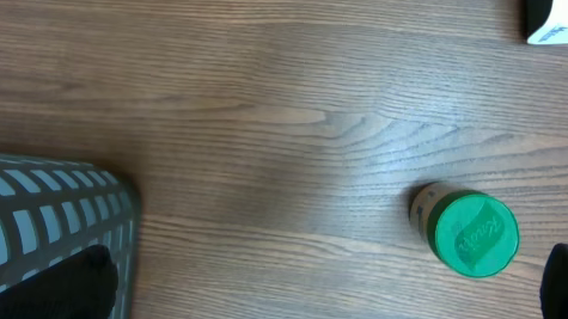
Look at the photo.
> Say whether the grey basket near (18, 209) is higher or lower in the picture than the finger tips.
Higher.
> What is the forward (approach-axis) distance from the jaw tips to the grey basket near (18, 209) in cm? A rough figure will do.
9 cm.
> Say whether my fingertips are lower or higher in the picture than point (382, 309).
Higher.
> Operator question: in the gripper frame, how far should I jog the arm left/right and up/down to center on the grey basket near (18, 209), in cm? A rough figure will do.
Left 15 cm; down 5 cm.
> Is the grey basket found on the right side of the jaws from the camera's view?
No.
